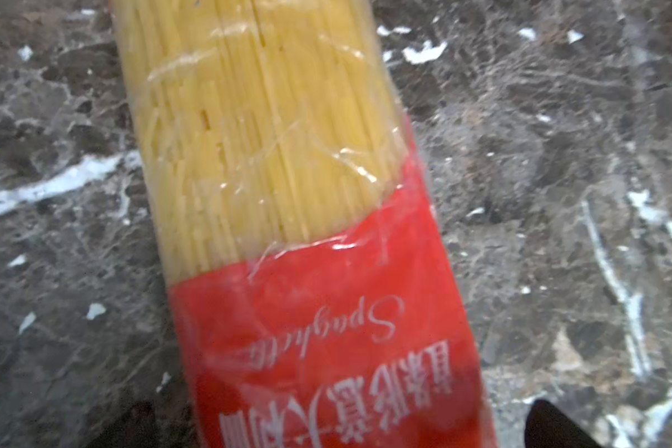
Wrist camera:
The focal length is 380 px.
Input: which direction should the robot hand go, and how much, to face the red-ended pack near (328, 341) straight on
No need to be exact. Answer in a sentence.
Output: Lining the jaws up with the red-ended pack near (328, 341) requires a translation of 1 mm left and 24 mm up.
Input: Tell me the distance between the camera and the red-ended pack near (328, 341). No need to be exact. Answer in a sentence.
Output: The image puts the red-ended pack near (328, 341) at a depth of 85 mm.
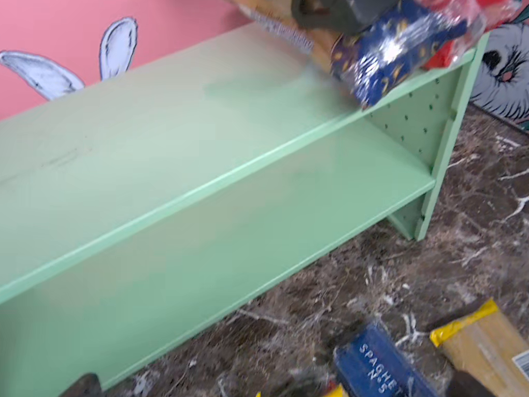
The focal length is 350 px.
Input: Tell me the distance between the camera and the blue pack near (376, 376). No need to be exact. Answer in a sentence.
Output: The image puts the blue pack near (376, 376) at a depth of 366 mm.
